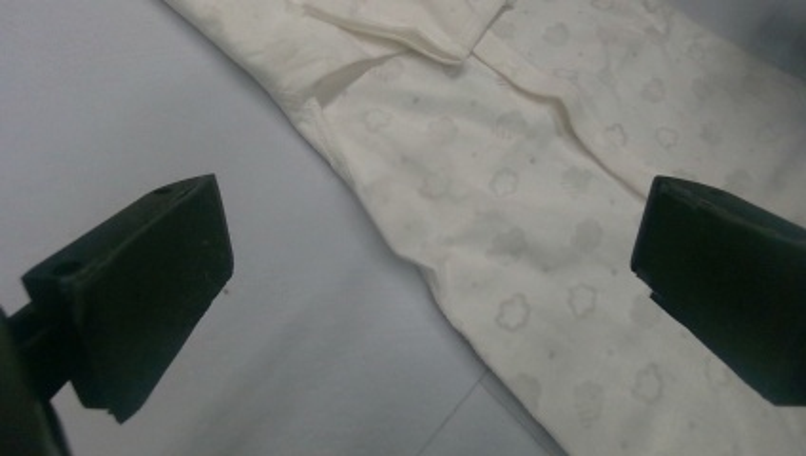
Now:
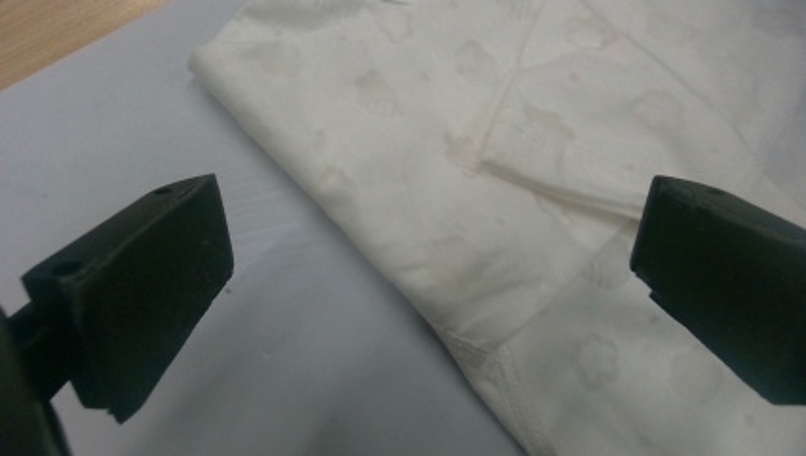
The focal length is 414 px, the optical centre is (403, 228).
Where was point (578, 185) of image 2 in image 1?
[367, 26]
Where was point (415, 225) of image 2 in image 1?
[259, 35]
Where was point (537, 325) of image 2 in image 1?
[340, 101]
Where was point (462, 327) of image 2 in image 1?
[285, 86]
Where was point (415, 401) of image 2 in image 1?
[260, 140]
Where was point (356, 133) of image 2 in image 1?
out of view
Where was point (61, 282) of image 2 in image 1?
on the gripper
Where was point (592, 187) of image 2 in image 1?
[377, 28]
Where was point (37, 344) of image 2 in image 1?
on the gripper
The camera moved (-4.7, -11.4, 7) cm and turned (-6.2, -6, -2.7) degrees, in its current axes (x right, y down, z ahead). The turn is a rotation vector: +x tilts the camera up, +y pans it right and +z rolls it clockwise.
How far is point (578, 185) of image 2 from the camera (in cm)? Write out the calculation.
Same point in image 1: (367, 26)
Lens distortion: small
With the camera's turn undone = (367, 26) rotated by (6.2, 6, 2.7) degrees = (421, -33)
Parallax in y = -33 - 185 = -218 px
Pixels from centre = -33 - 228 = -261 px
Depth = (focal length · move down - pixels from centre · move ahead) / parallax = (414 · (-11.4) - (-261) · 7) / (-218) = (-4719.6 - (-1827)) / (-218) = -2892.6 / (-218) = 13.3 cm
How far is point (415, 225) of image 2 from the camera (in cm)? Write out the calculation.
Same point in image 1: (259, 35)
Lens distortion: small
With the camera's turn undone = (259, 35) rotated by (6.2, 6, 2.7) degrees = (310, -22)
Parallax in y = -22 - 225 = -247 px
Pixels from centre = -22 - 228 = -250 px
Depth = (focal length · move down - pixels from centre · move ahead) / parallax = (414 · (-11.4) - (-250) · 7) / (-247) = (-4719.6 - (-1750)) / (-247) = -2969.6 / (-247) = 12.0 cm
